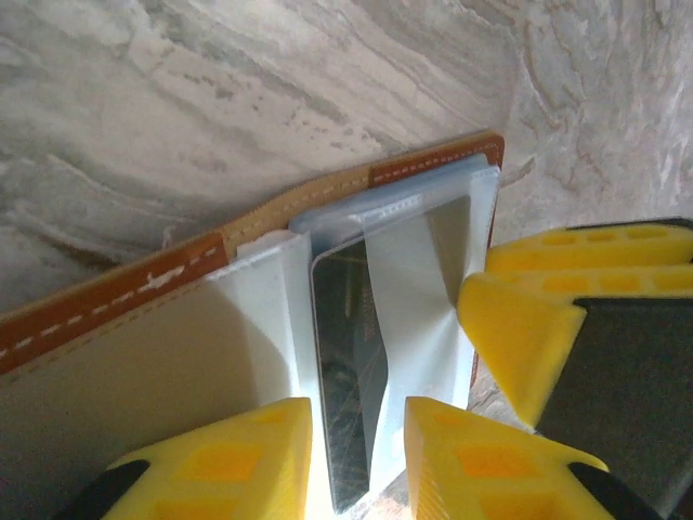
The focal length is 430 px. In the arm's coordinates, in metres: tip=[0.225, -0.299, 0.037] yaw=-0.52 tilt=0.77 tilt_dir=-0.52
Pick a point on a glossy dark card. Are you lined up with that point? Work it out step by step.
Glossy dark card: at (347, 358)
Going straight down, the gripper lands at: (328, 397)
Gap right in the image: about 0.006 m
Gap up in the image: about 0.008 m
Image right, in the arm's axes = (cos(yaw), sin(yaw)) = (cos(-0.52), sin(-0.52)) = (0.868, -0.497)
Image up, in the arm's axes = (-sin(yaw), cos(yaw)) = (0.497, 0.868)
Move = gap right * image right + gap up * image up = 0.006 * (0.868, -0.497) + 0.008 * (0.497, 0.868) = (0.009, 0.004) m
Goal = tip + move = (0.225, -0.299) + (0.009, 0.004) = (0.234, -0.295) m
Length of the move = sqrt(0.009^2 + 0.004^2) = 0.010 m
Lined up (within 0.02 m)? 0.010 < 0.02, so yes
